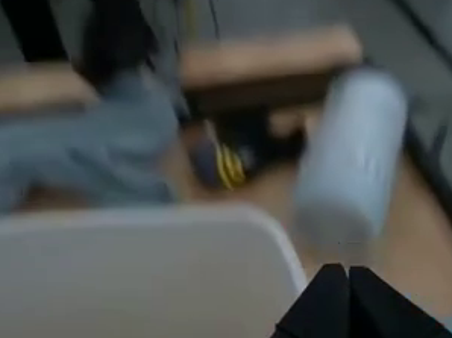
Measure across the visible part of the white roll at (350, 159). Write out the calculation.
Actual size ≈ 10.0 cm
Endpoints: (307, 151), (395, 169)
Size in the image = √((395 − 307)² + (169 − 151)²) = 90 px
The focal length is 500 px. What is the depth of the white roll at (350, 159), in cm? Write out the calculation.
Depth = focal length × actual size / size in the image = 500 × 10.0 / 90 = 55.6 cm
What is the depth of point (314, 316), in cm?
8.0
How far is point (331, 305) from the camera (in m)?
0.084
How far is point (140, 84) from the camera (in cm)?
60.5
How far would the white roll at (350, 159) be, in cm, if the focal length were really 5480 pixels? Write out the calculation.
Depth = focal length × actual size / size in the image = 5480 × 10.0 / 90 = 608.9 cm
